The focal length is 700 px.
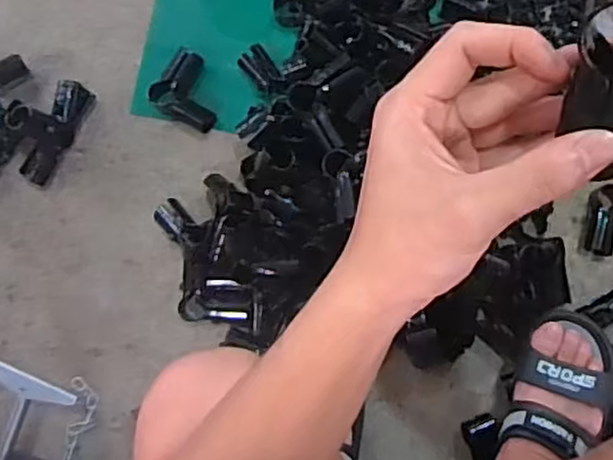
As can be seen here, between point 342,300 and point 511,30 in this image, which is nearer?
point 511,30

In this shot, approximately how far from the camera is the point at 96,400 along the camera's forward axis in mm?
833

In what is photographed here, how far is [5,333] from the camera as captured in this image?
2.774 feet

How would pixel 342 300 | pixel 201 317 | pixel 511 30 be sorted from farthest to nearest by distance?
pixel 201 317 → pixel 342 300 → pixel 511 30

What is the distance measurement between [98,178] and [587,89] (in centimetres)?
69.0

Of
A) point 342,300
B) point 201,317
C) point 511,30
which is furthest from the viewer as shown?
point 201,317

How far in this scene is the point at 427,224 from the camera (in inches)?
11.18

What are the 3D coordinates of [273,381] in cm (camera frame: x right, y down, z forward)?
(-1.5, 7.3, 33.5)

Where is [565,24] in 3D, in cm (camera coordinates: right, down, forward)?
(31.7, -25.1, 83.9)

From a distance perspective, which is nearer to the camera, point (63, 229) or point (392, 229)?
point (392, 229)

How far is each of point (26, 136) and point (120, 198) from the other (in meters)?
0.134

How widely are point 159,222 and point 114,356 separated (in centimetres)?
16.8

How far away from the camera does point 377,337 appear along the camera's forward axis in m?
0.324

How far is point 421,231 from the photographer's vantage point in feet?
0.938

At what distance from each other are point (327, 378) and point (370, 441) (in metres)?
0.510

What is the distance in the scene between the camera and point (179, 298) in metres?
0.836

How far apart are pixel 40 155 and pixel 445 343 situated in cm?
53.1

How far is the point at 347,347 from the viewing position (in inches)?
12.66

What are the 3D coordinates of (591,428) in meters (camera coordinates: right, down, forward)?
(0.305, 0.212, 0.729)

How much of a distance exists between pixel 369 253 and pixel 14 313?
2.173ft

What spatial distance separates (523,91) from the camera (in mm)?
299

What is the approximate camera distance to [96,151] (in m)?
0.861

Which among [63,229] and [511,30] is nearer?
[511,30]
